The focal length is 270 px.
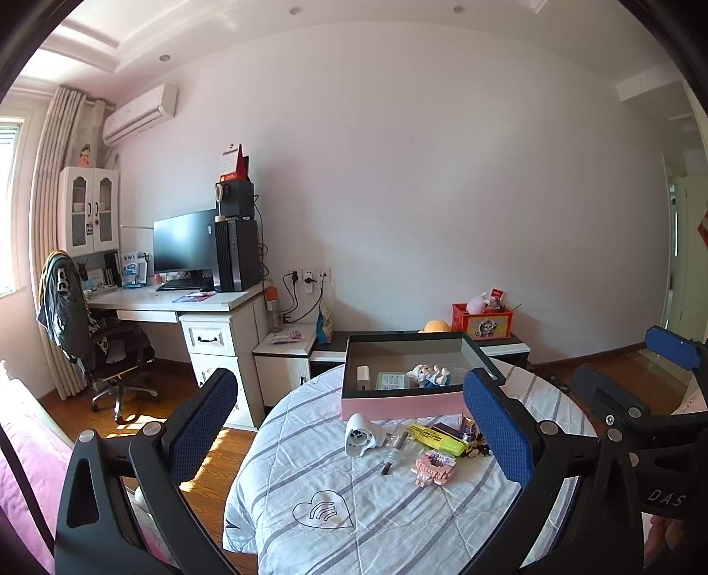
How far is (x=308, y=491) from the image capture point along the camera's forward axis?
0.854 feet

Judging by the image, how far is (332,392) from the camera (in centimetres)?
48.2

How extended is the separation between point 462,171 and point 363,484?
63.21 inches

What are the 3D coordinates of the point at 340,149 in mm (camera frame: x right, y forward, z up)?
(-48, 1426, 823)

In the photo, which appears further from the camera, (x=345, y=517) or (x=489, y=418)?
(x=345, y=517)

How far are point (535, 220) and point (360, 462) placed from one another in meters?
1.749

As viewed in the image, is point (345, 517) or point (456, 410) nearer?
point (345, 517)

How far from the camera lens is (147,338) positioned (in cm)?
143.4

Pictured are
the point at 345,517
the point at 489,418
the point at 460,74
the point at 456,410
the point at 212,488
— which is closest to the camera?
the point at 489,418

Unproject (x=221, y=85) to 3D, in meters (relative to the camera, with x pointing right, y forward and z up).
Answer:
(-0.902, 1.366, 1.465)

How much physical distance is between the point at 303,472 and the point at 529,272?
1.734 metres

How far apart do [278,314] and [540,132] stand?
211.4 cm

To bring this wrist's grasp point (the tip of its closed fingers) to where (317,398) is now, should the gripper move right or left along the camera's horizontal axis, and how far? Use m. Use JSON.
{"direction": "left", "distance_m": 0.056}

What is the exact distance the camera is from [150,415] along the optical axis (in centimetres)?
124.5

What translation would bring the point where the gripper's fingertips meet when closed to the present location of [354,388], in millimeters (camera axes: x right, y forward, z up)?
(11, 330, -136)

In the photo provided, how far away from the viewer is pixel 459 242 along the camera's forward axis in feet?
4.846

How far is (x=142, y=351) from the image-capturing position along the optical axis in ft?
4.317

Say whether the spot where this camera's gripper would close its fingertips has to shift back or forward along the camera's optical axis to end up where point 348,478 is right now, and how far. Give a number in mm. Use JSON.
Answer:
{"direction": "forward", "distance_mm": 152}

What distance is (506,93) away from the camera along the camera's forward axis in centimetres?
123.8

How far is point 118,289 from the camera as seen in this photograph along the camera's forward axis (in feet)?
5.203

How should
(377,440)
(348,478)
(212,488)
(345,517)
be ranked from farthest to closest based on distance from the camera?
(212,488)
(377,440)
(348,478)
(345,517)

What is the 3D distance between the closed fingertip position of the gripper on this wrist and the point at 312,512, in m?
0.236

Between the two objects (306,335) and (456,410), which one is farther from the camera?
(306,335)

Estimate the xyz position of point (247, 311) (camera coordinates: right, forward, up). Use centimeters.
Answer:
(-49.4, 126.8, -9.7)

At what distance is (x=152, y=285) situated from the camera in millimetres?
1644

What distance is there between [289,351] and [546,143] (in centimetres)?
209.6

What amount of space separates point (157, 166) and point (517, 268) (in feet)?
8.590
